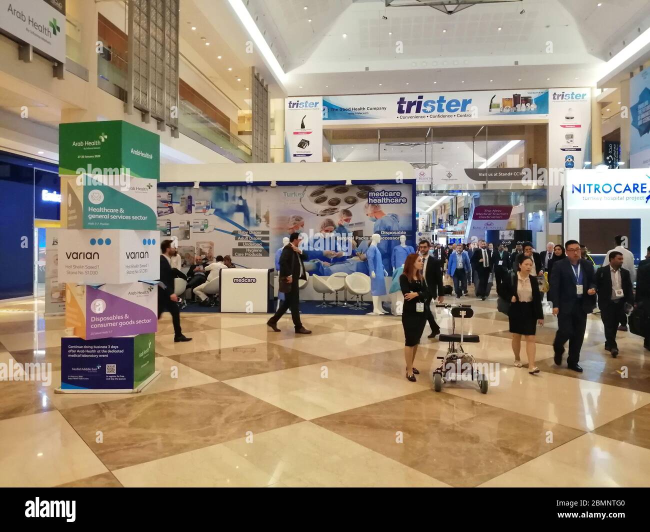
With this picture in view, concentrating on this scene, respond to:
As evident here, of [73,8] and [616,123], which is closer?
[73,8]

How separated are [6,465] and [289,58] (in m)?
16.7

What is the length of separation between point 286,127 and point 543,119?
31.9ft

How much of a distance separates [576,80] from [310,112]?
9.98m

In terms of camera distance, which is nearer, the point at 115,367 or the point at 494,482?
the point at 494,482

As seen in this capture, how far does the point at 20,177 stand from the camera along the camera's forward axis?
473 inches

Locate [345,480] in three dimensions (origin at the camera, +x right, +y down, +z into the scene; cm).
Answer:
(12, 122, 264)

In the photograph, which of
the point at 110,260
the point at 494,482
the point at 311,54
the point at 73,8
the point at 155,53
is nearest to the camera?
the point at 494,482

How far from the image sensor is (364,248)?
421 inches

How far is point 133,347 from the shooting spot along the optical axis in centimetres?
430

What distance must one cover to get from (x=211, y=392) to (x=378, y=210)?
23.3 feet

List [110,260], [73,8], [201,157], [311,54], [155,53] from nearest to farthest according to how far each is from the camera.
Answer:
[110,260]
[73,8]
[155,53]
[201,157]
[311,54]

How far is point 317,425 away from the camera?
3.51 metres

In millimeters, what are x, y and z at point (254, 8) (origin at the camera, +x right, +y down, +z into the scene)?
(-2040, -7485, 13430)

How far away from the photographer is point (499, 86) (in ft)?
59.9

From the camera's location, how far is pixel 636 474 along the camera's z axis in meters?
2.75

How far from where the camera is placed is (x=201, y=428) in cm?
343

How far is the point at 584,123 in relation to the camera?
17.2 metres

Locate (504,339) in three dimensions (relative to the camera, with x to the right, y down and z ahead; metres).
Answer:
(2.74, 1.13, 7.07)

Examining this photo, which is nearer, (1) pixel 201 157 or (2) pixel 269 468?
(2) pixel 269 468

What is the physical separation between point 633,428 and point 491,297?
996cm

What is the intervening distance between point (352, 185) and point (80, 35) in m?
6.15

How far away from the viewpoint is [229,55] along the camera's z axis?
15.1 meters
